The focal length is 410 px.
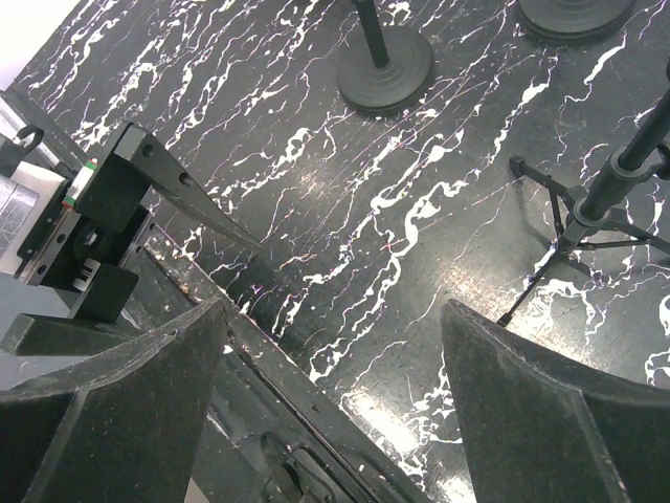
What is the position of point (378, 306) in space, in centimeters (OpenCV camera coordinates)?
(4.1, 4.9, 39.4)

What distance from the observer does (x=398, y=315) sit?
15.20 inches

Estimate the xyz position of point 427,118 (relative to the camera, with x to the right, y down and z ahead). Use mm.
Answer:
(97, -144, 430)

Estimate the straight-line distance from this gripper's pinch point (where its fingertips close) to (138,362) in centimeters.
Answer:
7.4

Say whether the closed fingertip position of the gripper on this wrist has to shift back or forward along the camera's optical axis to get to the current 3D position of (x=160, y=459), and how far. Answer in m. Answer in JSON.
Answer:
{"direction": "back", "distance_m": 0.054}

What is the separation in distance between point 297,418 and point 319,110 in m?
0.335

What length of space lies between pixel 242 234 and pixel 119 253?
0.089 metres

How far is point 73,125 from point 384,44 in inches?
18.90

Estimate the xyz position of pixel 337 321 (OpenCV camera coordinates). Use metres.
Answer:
(0.002, 0.064, 0.403)

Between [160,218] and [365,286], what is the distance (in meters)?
0.278

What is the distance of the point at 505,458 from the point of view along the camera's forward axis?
9.4 centimetres

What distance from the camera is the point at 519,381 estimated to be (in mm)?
86

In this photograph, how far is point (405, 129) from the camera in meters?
0.435

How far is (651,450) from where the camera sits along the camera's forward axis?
53 millimetres

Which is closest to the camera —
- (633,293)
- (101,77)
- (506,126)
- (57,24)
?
(633,293)

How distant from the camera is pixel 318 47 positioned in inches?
19.70

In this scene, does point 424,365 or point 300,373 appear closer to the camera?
point 424,365

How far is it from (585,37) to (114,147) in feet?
1.413

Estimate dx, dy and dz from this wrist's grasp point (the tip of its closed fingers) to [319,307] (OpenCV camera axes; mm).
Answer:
(-14, 32, 263)

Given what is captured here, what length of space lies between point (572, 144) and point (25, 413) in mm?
434

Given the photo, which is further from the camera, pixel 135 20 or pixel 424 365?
pixel 135 20

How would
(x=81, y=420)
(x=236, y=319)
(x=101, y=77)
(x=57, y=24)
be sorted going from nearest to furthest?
1. (x=81, y=420)
2. (x=236, y=319)
3. (x=101, y=77)
4. (x=57, y=24)

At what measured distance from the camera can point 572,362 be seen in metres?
0.091

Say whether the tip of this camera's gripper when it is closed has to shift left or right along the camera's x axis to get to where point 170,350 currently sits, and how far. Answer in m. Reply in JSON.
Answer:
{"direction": "left", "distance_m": 0.039}

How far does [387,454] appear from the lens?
357 millimetres

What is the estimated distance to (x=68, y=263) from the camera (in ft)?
0.843

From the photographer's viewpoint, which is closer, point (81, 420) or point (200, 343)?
point (81, 420)
